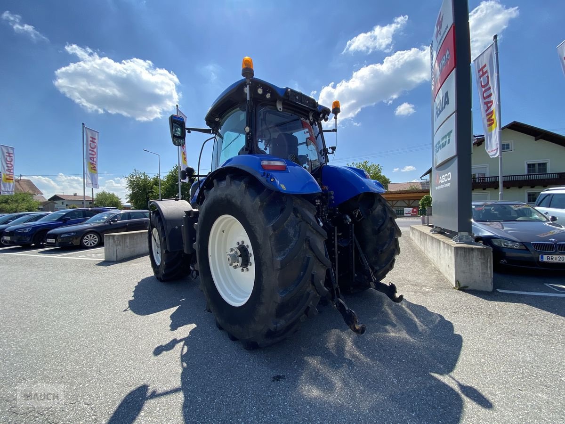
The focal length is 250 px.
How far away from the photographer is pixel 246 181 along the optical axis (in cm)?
204

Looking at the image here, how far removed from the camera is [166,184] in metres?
32.7

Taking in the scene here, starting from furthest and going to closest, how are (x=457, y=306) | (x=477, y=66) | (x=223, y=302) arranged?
(x=477, y=66) → (x=457, y=306) → (x=223, y=302)

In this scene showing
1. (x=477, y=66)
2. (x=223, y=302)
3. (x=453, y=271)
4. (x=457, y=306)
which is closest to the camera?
(x=223, y=302)

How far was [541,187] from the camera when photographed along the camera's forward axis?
73.9 ft

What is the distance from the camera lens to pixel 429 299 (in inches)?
123

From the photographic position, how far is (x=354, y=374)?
1.74 meters

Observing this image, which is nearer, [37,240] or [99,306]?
[99,306]

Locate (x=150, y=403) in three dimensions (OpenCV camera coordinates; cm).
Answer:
(-82, 119, 156)

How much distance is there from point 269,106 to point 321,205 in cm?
119

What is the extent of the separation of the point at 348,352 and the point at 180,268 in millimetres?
3101

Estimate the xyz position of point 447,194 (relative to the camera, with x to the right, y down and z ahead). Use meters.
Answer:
(2.97, -0.32, 4.51)

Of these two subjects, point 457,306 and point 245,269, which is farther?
point 457,306

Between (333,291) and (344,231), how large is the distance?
0.79 meters

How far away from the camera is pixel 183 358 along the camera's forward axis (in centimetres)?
203

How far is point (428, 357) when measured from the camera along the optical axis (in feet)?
6.25

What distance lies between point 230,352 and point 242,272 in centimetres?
67

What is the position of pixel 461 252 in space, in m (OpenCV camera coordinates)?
(2.47, 0.56, 3.46)

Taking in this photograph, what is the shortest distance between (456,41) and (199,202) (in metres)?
4.64

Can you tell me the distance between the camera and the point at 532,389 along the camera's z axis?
1.55m

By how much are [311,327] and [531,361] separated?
1.65 m

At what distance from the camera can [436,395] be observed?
1.50 meters
